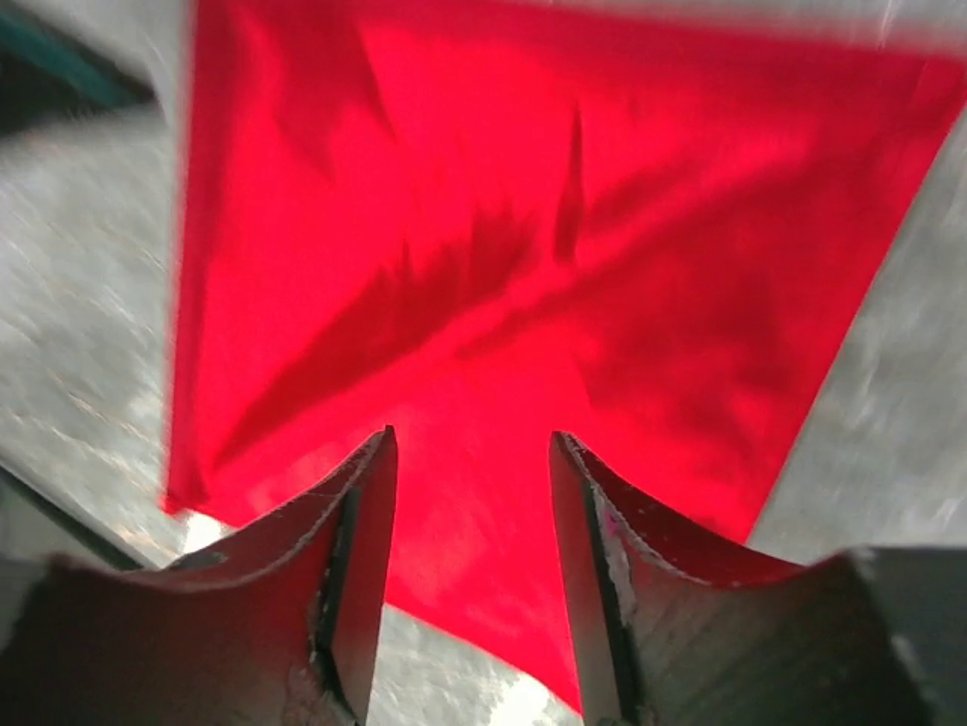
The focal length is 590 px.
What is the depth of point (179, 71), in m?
0.231
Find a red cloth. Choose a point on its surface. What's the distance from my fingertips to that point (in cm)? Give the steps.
Where the fingertips would meet: at (473, 447), depth ~ 14.9 cm
Red cloth: at (485, 226), depth ~ 19.8 cm
Forward = object depth - fingertip depth = 19.8 - 14.9 = 4.9 cm
Right of the fingertips ~ 0.4 cm
Down from the fingertips ~ -6.7 cm
Distance = sqrt(forward**2 + right**2 + down**2) = sqrt(4.9**2 + 0.4**2 + (-6.7)**2) = 8.3 cm
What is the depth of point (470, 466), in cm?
22.6
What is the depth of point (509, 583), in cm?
23.2
